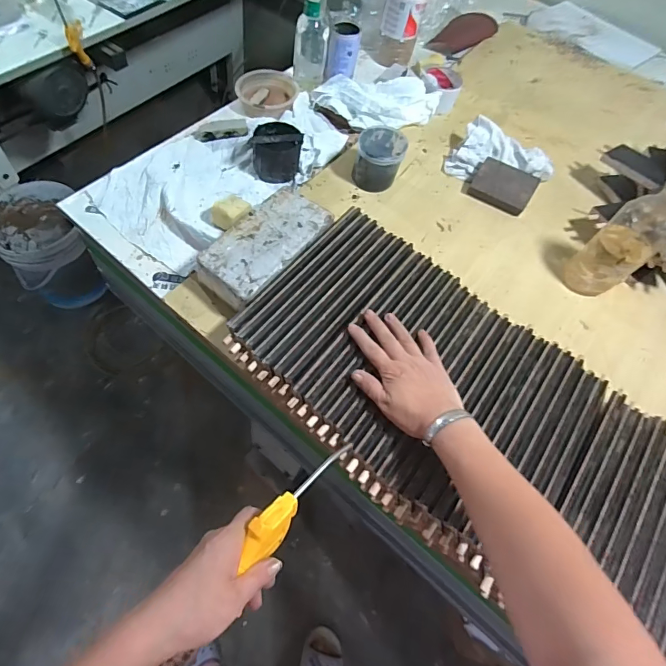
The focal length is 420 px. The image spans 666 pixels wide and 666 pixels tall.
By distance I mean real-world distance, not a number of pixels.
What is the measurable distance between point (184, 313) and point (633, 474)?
58.9cm

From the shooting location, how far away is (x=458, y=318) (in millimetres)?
598

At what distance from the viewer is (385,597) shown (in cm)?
123.4

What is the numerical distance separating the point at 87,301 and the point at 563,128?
1578mm

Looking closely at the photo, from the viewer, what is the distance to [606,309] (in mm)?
721

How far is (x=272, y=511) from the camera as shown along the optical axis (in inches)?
15.34

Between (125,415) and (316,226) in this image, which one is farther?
(125,415)

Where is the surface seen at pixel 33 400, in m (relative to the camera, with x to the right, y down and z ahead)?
(-1.034, 0.228, 1.341)

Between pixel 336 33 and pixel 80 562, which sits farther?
pixel 80 562

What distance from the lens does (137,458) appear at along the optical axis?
4.166 feet

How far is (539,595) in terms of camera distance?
318mm

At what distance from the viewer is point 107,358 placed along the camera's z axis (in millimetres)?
1453

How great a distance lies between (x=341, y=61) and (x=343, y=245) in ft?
1.605

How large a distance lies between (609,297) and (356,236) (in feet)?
1.387

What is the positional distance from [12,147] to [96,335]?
68.3cm

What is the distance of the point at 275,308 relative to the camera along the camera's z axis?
557 millimetres

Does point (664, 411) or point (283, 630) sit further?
point (283, 630)

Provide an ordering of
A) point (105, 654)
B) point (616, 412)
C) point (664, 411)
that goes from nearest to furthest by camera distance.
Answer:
point (105, 654)
point (616, 412)
point (664, 411)

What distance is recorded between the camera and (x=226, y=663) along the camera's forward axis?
43.98 inches

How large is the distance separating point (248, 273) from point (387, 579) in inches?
41.27

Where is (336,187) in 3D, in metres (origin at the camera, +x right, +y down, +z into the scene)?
(0.000, -0.268, 0.757)

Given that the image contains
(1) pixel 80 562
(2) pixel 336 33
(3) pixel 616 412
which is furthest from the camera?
(1) pixel 80 562

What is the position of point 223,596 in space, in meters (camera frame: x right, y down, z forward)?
(-0.093, 0.214, 0.350)
